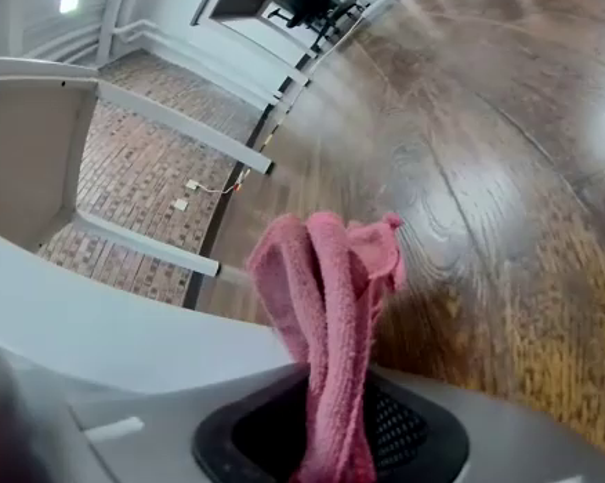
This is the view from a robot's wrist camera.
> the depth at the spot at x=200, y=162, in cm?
About 204.1 cm from the camera.
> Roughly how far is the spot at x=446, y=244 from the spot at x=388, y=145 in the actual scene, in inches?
I get 5.6 in.
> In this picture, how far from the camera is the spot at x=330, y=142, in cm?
Maybe 35.1 cm.
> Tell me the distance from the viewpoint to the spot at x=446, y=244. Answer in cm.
I'd say 11.1 cm.
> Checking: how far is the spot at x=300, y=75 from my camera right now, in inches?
It's about 42.4 in away.
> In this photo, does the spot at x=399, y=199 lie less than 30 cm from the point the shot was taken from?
yes
